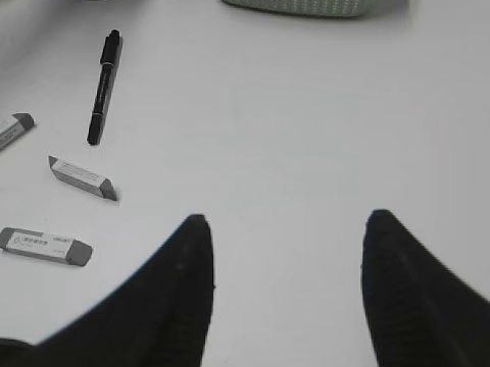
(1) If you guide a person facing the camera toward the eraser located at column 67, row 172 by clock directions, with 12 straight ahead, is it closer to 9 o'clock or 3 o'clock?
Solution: 3 o'clock
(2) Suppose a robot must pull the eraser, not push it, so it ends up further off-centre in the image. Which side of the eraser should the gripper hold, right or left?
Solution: left
